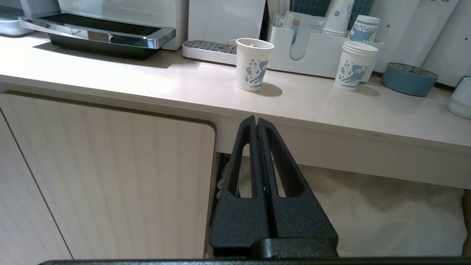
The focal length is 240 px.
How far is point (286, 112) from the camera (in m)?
0.43
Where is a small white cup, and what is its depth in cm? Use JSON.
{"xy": [458, 108], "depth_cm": 52.9}
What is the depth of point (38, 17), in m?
0.54
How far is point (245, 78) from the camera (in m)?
0.47
